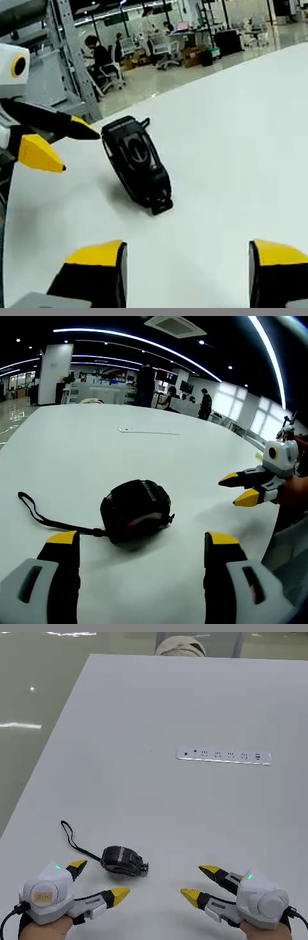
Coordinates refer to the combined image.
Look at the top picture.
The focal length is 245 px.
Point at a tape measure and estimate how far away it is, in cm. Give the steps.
Location: (137, 162)
Edge pixels: (121, 118), (154, 213)
Apparent size = sqrt((154 - 121)^2 + (213 - 118)^2) = 101 px
Physical size ≈ 10.5 cm
Depth = focal length * physical size / apparent size = 245 * 10.5 / 101 = 25.5 cm
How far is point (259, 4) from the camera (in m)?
4.96
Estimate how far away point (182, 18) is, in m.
5.25
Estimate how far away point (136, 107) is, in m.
0.60
